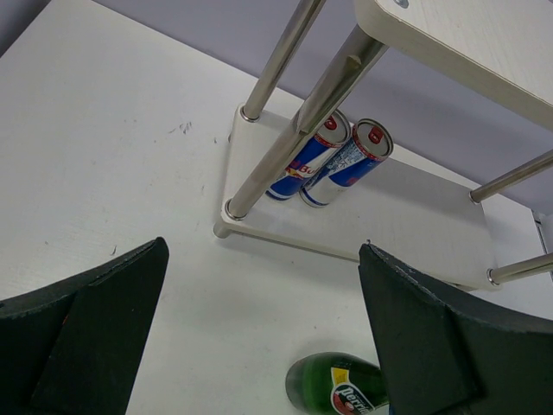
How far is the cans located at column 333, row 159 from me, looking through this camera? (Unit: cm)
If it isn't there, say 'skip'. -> 40.0 centimetres.
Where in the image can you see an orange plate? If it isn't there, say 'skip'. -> skip
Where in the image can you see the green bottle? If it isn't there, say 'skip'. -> column 341, row 384
